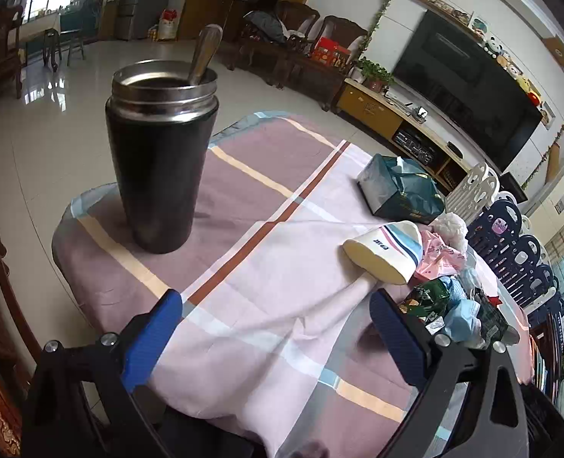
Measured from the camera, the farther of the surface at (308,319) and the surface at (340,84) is the surface at (340,84).
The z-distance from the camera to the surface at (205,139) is 13.4 cm.
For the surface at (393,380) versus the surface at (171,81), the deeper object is the surface at (393,380).
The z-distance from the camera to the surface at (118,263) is 17.1 cm.
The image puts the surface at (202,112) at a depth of 11.3 cm.
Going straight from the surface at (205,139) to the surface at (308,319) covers 15.9 cm.
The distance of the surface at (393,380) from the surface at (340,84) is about 229.3 cm.
